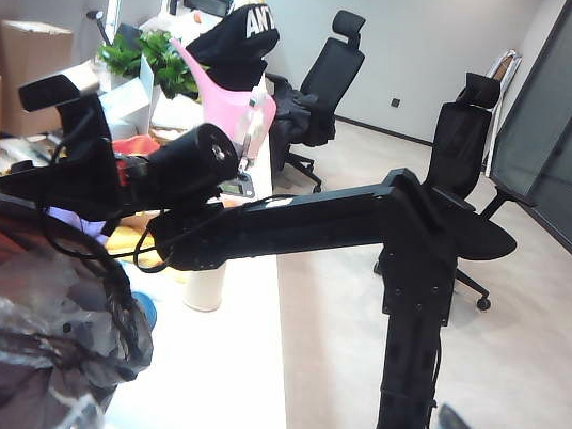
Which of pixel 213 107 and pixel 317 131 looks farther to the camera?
pixel 317 131

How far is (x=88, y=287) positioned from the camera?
447mm

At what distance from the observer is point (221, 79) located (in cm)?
196.1

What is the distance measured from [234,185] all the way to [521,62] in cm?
489.8

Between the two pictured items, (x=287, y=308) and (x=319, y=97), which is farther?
(x=319, y=97)

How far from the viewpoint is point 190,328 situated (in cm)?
81.6

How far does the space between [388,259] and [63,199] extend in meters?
0.265

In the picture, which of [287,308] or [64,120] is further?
[287,308]

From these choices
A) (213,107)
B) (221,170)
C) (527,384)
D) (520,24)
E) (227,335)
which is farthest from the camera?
(520,24)

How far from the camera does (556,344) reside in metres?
2.526

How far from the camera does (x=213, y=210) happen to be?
0.479 meters

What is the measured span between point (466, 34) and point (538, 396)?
4041 mm

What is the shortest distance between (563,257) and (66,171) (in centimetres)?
407.1

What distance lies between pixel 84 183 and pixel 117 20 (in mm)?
1930

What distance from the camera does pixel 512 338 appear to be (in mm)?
2457

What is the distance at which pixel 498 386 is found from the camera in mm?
2079

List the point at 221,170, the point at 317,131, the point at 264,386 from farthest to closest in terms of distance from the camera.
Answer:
the point at 317,131 → the point at 264,386 → the point at 221,170

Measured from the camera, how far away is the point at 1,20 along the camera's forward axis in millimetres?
1077

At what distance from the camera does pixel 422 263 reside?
15.63 inches

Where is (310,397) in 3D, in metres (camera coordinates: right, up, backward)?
(0.088, -0.668, -1.750)

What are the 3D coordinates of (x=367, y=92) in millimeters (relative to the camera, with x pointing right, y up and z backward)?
(884, 1321, -5243)

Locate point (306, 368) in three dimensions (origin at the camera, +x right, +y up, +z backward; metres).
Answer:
(0.081, -0.604, -1.877)

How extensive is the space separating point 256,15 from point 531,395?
197.4 centimetres
